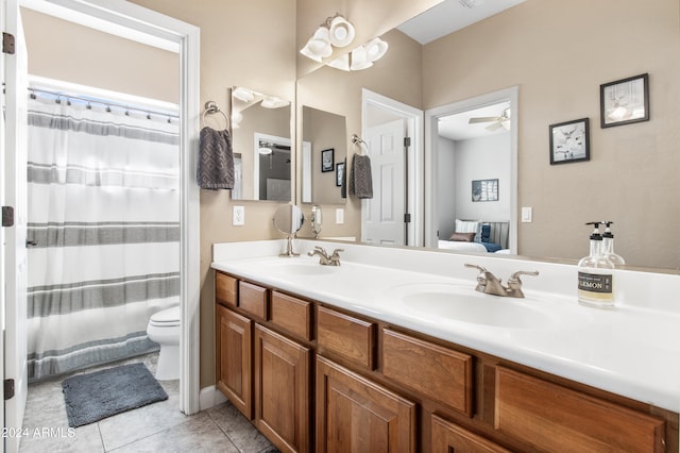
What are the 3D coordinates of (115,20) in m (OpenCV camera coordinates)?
(-1.09, -1.00, 1.63)

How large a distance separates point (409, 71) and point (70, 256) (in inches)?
99.4

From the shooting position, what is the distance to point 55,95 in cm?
228

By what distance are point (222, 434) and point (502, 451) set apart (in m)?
1.44

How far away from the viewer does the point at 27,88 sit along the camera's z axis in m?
2.00

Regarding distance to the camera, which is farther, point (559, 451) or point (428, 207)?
point (428, 207)

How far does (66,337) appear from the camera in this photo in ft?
7.54

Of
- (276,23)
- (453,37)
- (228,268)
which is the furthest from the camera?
(276,23)

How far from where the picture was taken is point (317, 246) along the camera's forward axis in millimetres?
2049

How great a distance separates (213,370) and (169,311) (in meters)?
0.72

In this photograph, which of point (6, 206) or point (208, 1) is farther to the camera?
point (208, 1)

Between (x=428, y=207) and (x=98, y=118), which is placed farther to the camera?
(x=98, y=118)

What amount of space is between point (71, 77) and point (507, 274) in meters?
3.06

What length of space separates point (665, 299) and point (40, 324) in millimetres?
3194

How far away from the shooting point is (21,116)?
5.45 ft

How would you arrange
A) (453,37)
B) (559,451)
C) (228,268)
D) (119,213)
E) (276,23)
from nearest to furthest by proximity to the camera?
(559,451)
(453,37)
(228,268)
(276,23)
(119,213)

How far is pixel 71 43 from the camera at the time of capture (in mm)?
2424

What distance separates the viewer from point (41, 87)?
227 centimetres

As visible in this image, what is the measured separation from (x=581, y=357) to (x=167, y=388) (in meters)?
2.26

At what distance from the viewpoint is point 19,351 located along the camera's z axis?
5.19 feet

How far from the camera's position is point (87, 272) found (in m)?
2.41

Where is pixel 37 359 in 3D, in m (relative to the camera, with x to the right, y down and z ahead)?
(-1.96, 0.86, 2.16)

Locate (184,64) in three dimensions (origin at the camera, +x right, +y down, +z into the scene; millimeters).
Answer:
(-830, -864, 1780)
